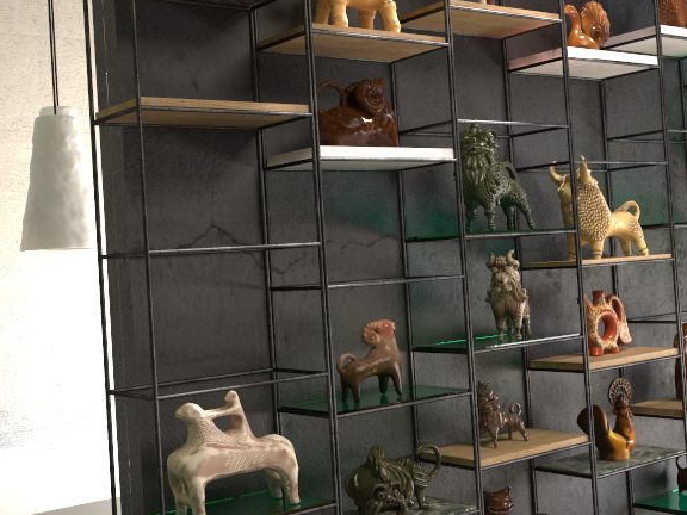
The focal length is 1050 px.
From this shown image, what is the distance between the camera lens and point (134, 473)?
2749mm

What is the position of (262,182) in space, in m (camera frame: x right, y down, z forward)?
(-0.22, -0.21, 2.95)

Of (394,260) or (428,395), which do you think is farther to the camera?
(394,260)

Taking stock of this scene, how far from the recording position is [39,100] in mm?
2660

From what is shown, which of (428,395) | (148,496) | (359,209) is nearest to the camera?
(148,496)

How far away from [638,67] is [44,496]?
238cm

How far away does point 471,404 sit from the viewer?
3.03 meters

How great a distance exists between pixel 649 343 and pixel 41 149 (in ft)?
7.81

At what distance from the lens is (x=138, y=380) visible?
2716 millimetres

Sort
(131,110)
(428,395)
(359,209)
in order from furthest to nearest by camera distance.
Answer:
(359,209) → (428,395) → (131,110)

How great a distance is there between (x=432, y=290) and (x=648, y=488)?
128 cm

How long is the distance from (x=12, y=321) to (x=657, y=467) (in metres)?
2.48

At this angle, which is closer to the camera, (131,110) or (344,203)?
(131,110)

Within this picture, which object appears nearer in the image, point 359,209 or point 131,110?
point 131,110

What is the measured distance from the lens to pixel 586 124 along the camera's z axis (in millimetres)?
3789

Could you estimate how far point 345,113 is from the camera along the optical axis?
114 inches

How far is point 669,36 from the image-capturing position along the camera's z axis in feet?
12.0

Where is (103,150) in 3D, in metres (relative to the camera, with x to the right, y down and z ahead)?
(-0.62, -0.28, 2.75)

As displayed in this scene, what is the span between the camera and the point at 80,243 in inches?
107

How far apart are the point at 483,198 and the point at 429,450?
31.3 inches

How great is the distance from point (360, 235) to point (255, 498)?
0.83 m

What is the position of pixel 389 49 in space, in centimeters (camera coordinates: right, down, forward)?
(13, -60, 305)

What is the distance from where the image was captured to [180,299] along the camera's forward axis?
9.17 ft
